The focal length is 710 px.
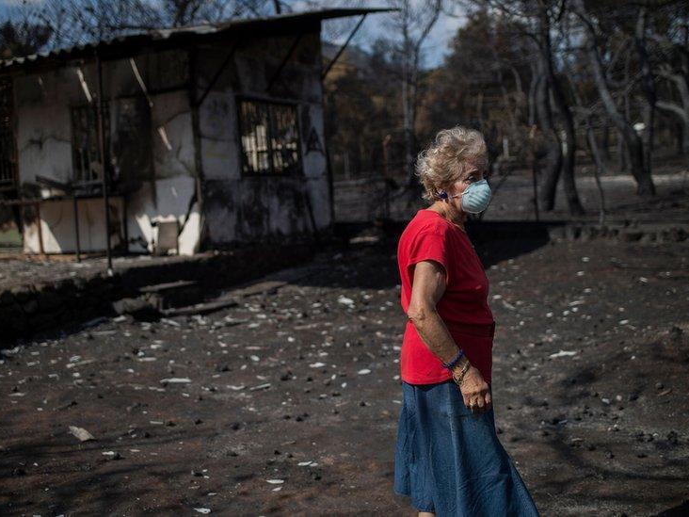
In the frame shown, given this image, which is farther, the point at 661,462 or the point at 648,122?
the point at 648,122

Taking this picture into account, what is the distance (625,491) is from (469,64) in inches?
1419

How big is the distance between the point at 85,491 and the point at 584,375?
3991mm

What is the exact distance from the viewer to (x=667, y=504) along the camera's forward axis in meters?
3.57

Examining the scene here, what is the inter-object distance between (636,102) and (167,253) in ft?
96.2

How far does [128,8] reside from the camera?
19.8 m

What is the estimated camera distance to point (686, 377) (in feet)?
17.6

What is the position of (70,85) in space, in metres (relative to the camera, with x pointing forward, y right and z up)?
(12.03, -4.70, 2.97)

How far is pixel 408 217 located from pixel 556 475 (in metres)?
11.8

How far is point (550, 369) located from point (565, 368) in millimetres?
134

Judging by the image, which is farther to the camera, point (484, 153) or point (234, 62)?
point (234, 62)

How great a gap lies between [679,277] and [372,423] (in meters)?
5.93

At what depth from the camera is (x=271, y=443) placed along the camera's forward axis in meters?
4.89

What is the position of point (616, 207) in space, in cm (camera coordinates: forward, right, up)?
(1720, 646, 121)

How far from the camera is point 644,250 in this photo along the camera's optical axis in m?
11.7

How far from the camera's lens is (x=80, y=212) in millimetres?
12203

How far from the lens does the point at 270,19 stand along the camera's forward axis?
1083 centimetres

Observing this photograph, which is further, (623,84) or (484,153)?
(623,84)

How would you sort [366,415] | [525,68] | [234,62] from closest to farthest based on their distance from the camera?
[366,415], [234,62], [525,68]

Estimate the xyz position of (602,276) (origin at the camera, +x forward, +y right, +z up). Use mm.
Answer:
(10050, 3594, -249)

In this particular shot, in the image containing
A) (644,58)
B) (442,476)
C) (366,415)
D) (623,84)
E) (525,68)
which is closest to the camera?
(442,476)

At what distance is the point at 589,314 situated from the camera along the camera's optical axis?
8278mm

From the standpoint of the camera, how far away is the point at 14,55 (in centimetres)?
1803
